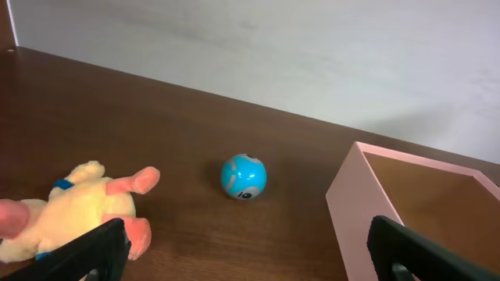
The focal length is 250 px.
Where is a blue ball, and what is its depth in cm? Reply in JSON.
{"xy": [244, 176], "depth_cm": 31.0}
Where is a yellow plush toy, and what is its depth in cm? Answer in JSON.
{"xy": [89, 197], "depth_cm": 22.2}
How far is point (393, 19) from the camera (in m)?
0.517
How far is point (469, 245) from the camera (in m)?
0.336
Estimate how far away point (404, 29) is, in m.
0.525
